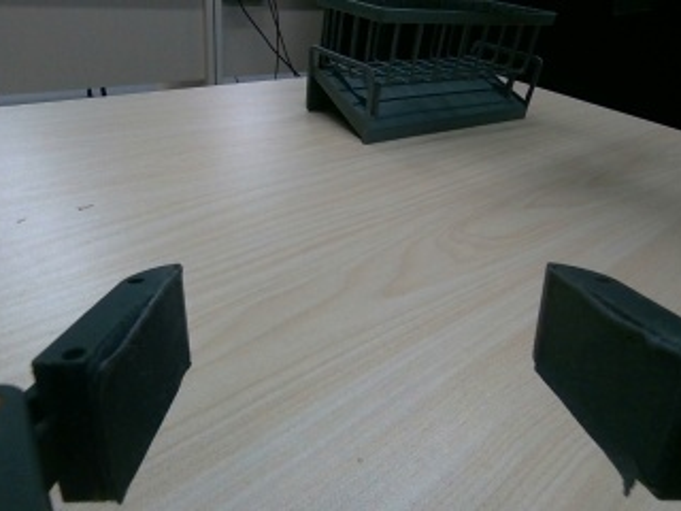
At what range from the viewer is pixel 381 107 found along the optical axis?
0.434 meters

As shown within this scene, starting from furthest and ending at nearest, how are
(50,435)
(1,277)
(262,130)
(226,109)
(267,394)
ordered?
(226,109) > (262,130) > (1,277) > (267,394) > (50,435)

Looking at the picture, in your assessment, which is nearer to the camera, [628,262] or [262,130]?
[628,262]

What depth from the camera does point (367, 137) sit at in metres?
0.407

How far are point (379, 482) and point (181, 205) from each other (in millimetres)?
203

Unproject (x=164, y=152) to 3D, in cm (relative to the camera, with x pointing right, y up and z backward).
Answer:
(-13.4, 7.9, -34.7)

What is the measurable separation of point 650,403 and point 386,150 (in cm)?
35.7

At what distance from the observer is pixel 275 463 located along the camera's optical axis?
0.152 m

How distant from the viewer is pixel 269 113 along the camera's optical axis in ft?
1.478

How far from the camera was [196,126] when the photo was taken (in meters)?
0.397

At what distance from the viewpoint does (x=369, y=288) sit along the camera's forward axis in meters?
0.238

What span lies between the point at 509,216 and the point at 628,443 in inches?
10.64

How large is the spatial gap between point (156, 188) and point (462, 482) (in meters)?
0.246

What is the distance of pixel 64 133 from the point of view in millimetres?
353

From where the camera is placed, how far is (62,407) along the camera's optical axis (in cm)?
6.2

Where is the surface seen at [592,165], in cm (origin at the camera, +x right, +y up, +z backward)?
(23.7, 8.5, -44.1)

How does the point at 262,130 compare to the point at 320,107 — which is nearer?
the point at 262,130

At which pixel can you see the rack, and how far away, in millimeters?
(424, 69), 507 millimeters
